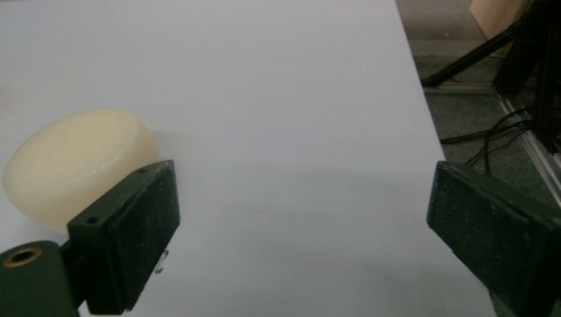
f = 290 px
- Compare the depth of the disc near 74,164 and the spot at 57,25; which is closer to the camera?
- The disc near 74,164
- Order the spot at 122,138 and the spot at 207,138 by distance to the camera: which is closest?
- The spot at 122,138
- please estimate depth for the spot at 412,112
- 0.178 m
